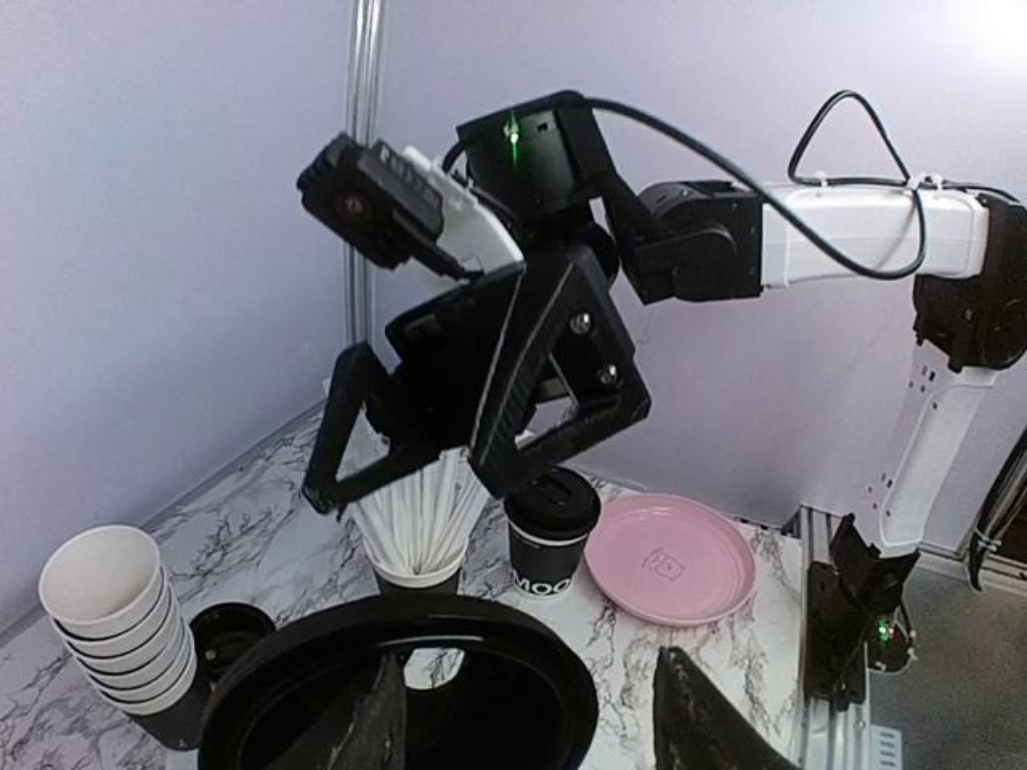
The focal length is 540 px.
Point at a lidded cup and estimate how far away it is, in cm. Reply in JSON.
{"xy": [551, 538], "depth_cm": 46.3}
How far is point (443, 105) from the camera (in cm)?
66.1
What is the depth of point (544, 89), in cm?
60.1
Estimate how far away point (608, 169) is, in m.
0.255
